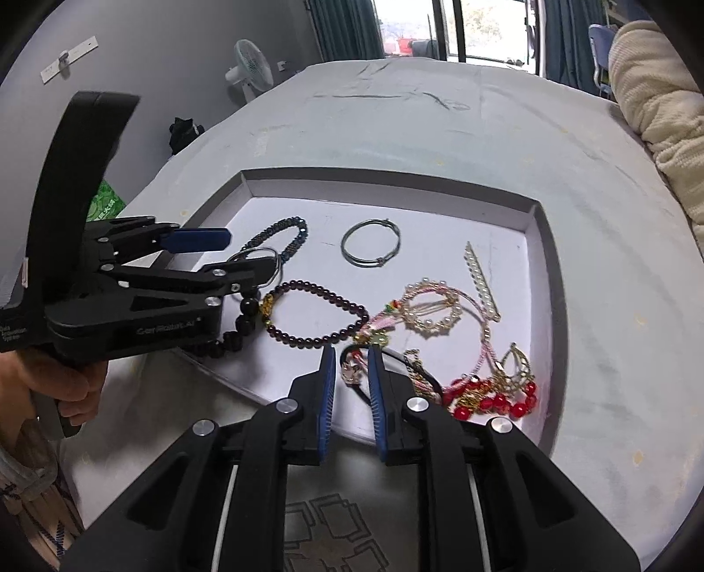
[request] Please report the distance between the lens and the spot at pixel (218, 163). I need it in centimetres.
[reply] About 37.2 cm from the camera.
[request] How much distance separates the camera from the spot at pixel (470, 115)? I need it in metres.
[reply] Its depth is about 0.338 m.
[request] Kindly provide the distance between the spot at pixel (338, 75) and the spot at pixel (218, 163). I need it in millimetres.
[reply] That's roughly 510 mm.
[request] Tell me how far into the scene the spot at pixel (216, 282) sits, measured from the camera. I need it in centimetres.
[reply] I'd estimate 12.4 cm.
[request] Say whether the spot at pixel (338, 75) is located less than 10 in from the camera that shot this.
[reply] No.
